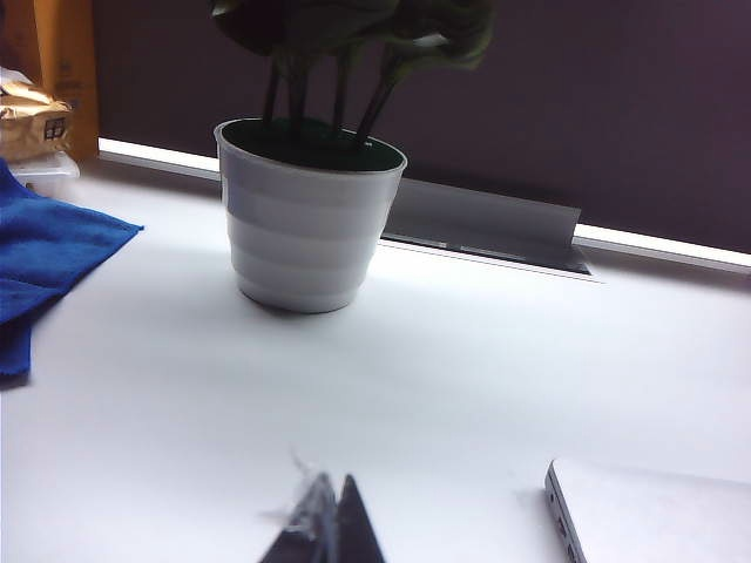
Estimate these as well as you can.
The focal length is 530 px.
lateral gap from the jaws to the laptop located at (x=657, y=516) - 15.8 centimetres to the right
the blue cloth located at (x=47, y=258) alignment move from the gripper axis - 27.6 centimetres to the left, 11.9 centimetres down
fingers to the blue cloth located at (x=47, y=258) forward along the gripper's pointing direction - 33.3 centimetres
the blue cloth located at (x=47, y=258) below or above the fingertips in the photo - above
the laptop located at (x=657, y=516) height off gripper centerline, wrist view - 17.6 centimetres down
